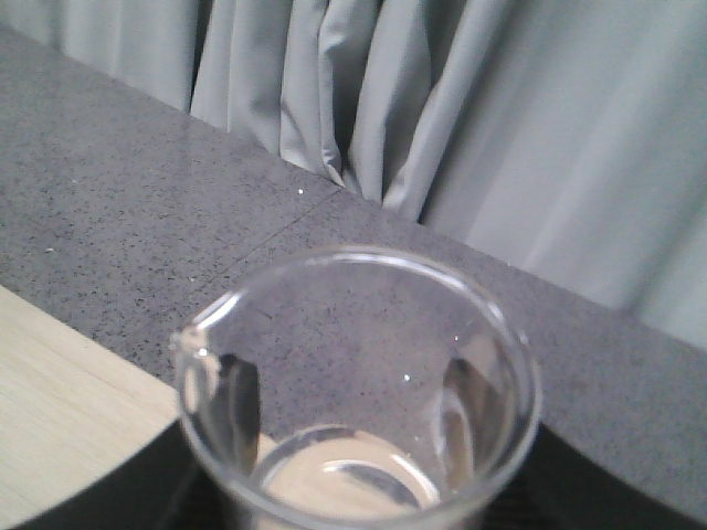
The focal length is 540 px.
The surface at (49, 368) or the surface at (666, 220): which one is farther away from the camera?
1) the surface at (49, 368) 2) the surface at (666, 220)
Answer:
2) the surface at (666, 220)
Guess how far the surface at (607, 442) is from the lens.
1) 35.3 centimeters 2) 59.9 centimeters 3) 101.6 centimeters 4) 172.5 centimeters
Answer:
1) 35.3 centimeters
What distance separates the surface at (547, 464) from the camera?
1) 1.6 centimeters 2) 3.5 centimeters 3) 7.6 centimeters
Answer:
3) 7.6 centimeters
How far into the scene is the surface at (582, 310), counting from the camera?
1) 14.4 centimeters 2) 26.5 centimeters 3) 89.0 centimeters 4) 48.6 centimeters
Answer:
4) 48.6 centimeters
Estimate depth: the surface at (557, 289).
1) 28.4 centimeters 2) 50.7 centimeters 3) 90.5 centimeters
Answer:
2) 50.7 centimeters
